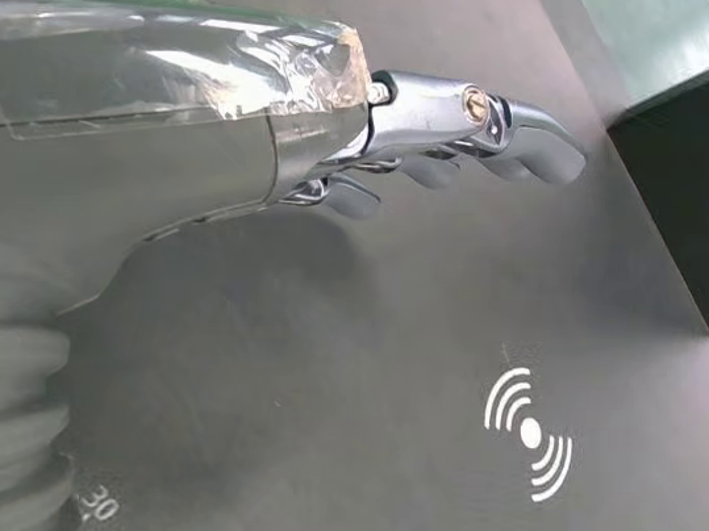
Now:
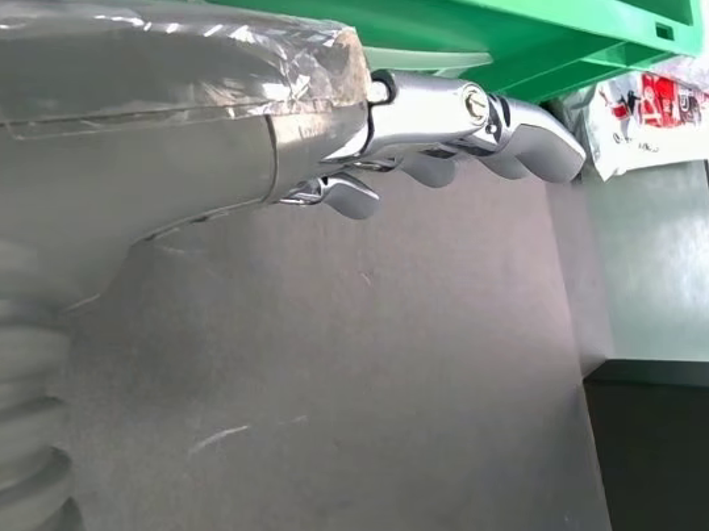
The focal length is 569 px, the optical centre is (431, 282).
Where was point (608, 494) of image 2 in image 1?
[664, 239]
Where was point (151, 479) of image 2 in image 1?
[176, 231]
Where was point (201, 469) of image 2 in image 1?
[226, 220]
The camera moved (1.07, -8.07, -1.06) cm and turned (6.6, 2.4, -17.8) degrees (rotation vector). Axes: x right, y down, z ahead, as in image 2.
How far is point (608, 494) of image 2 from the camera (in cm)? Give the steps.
In image 1: (664, 239)
Lens distortion: small
With the camera's turn undone = (664, 239) rotated by (-6.6, -2.4, 17.8) degrees = (630, 373)
Disparity in y = 373 - 494 = -121 px
Pixels from centre = 373 - 282 = 91 px
Depth = (focal length * move down - pixels from centre * move ahead) / disparity = (569 * (-8.07) - 91 * (-1.06)) / (-121) = (-4591.83 - (-96.46)) / (-121) = -4495.37 / (-121) = 37.2 cm
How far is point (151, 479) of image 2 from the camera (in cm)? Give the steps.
In image 1: (176, 231)
Lens distortion: small
With the camera's turn undone = (176, 231) rotated by (-6.6, -2.4, 17.8) degrees = (168, 216)
Disparity in y = 216 - 479 = -263 px
Pixels from centre = 216 - 282 = -66 px
Depth = (focal length * move down - pixels from centre * move ahead) / disparity = (569 * (-8.07) - (-66) * (-1.06)) / (-263) = (-4591.83 - 69.96) / (-263) = -4661.79 / (-263) = 17.7 cm
